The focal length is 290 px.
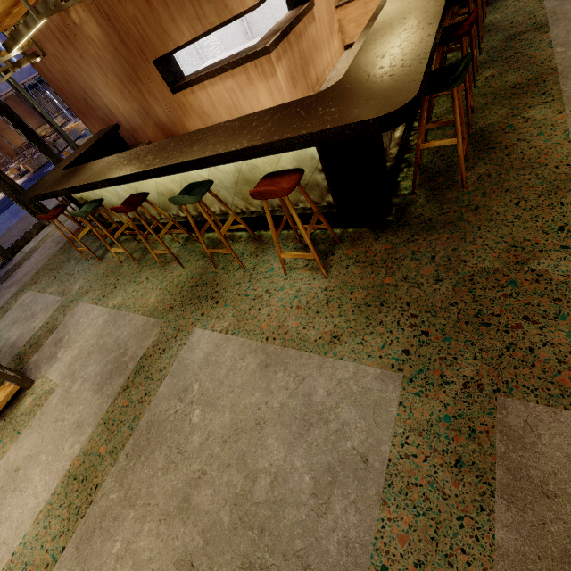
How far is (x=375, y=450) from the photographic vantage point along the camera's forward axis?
1689 mm

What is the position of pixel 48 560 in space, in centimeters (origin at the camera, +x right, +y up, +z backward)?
(-171, -198, -206)

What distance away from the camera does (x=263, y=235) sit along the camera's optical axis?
343 cm

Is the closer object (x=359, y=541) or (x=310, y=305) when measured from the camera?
(x=359, y=541)

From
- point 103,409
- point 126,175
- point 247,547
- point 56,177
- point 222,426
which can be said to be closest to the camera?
point 247,547

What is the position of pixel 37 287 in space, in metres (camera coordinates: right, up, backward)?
(-4.53, -0.04, -5.20)

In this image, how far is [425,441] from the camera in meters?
1.62

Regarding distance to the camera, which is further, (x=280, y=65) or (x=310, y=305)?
(x=280, y=65)

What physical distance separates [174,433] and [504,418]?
7.38 feet

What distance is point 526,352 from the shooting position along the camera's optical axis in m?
1.69

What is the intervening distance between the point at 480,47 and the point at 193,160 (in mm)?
4406

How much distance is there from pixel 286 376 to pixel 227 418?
0.55 metres

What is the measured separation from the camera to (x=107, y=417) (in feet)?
8.71

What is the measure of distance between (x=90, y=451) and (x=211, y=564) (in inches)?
60.3

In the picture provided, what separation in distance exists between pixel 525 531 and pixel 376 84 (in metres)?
2.55

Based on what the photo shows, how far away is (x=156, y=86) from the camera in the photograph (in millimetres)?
5426

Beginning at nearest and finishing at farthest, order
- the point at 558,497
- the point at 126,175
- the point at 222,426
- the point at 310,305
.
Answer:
the point at 558,497, the point at 222,426, the point at 310,305, the point at 126,175

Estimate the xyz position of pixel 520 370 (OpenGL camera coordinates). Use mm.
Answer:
(1355, -491, -1646)

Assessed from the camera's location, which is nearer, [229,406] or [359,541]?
[359,541]

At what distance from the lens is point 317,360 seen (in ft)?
7.14

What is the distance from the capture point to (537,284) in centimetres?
189

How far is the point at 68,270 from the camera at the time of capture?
5109 millimetres

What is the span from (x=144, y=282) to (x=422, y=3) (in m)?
4.17
